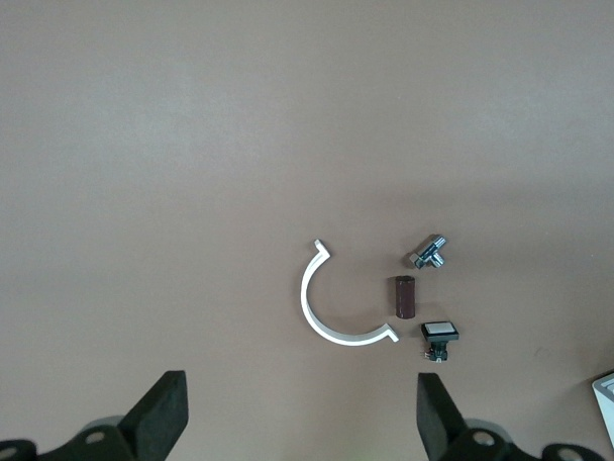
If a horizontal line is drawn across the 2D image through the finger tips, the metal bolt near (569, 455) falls below it.
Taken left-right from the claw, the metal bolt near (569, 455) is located 7.1cm to the right.
